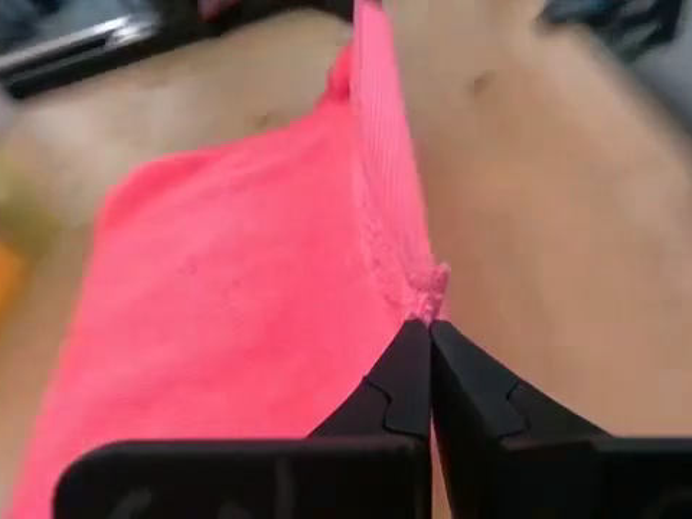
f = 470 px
Depth of the point at column 451, row 467 from the viewer?
1. 52 millimetres
2. 81 millimetres
3. 34 millimetres
4. 22 millimetres
2. 81 millimetres
How far off is the point at column 451, row 467 from the point at column 486, row 237?
1. 406 millimetres
2. 185 millimetres
3. 84 millimetres
4. 38 millimetres
2. 185 millimetres
Check: the point at column 20, row 276 nearer than 620 millimetres to camera?
1. No
2. Yes
2. Yes
